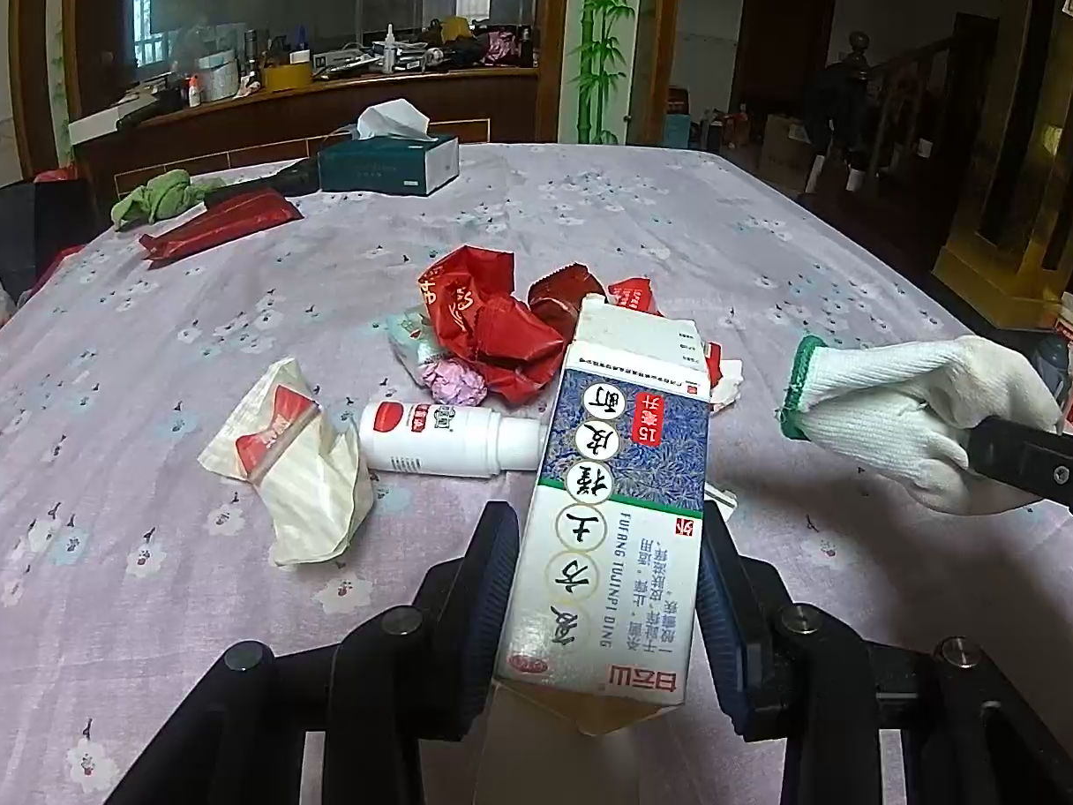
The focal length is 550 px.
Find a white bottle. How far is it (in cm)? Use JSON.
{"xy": [447, 438], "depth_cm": 21.3}
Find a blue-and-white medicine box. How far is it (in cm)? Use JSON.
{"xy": [619, 495], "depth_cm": 10.6}
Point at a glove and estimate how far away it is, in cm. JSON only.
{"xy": [897, 407], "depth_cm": 15.2}
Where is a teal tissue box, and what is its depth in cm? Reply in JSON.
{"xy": [390, 160], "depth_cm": 51.7}
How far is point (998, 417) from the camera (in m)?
0.14
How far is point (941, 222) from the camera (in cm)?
237.5
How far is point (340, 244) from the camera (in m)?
0.42
